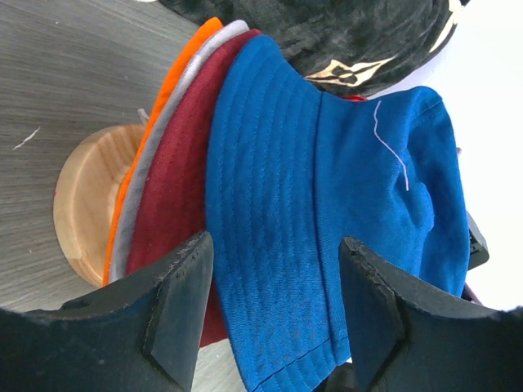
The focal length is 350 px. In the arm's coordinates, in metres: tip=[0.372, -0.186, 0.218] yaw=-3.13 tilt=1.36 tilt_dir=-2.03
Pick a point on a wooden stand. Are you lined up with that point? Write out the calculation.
Wooden stand: pixel (100, 161)
Spot straight below the gripper: (234, 241)
Offset right in the image ≈ 0.049 m (measured parallel to the ground, though from here the point appears left of the landing spot)
Offset up in the image ≈ 0.070 m
Image right, in the arm's axes = (cos(yaw), sin(yaw)) = (cos(-3.13), sin(-3.13)) = (-1.000, -0.012)
Image up, in the arm's axes = (-sin(yaw), cos(yaw)) = (0.012, -1.000)
Move = offset right × image right + offset up × image up = 0.049 × (-1.000, -0.012) + 0.070 × (0.012, -1.000) = (-0.048, -0.071) m
New position = tip + move = (0.372, -0.186) + (-0.048, -0.071) = (0.324, -0.257) m
Distance to move = √((-0.048)² + (-0.071)²) = 0.086 m
Lined up (within 0.02 m)? 0.086 ≥ 0.02, so no
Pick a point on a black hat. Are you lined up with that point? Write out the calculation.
Black hat: pixel (355, 44)
Spot straight below the gripper: (234, 241)
Offset right in the image ≈ 0.295 m
Offset up in the image ≈ 0.280 m
Image right, in the arm's axes = (cos(yaw), sin(yaw)) = (cos(-3.13), sin(-3.13)) = (-1.000, -0.012)
Image up, in the arm's axes = (-sin(yaw), cos(yaw)) = (0.012, -1.000)
Move = offset right × image right + offset up × image up = 0.295 × (-1.000, -0.012) + 0.280 × (0.012, -1.000) = (-0.292, -0.284) m
New position = tip + move = (0.372, -0.186) + (-0.292, -0.284) = (0.080, -0.470) m
Distance to move = √((-0.292)² + (-0.284)²) = 0.407 m
Lined up (within 0.02 m)? 0.407 ≥ 0.02, so no
